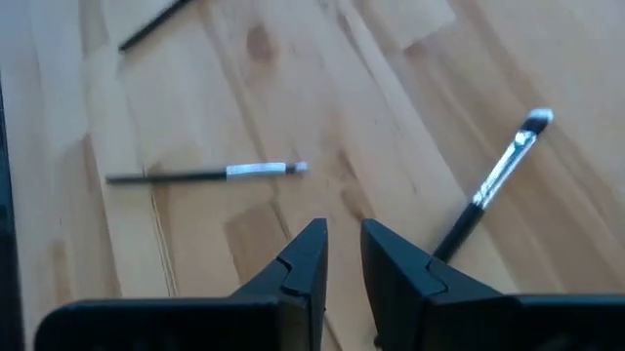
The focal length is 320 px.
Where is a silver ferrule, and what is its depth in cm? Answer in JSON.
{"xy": [520, 146], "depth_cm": 14.5}
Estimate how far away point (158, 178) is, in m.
0.21
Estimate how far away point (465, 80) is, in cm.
16.3
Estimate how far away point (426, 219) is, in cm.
15.6
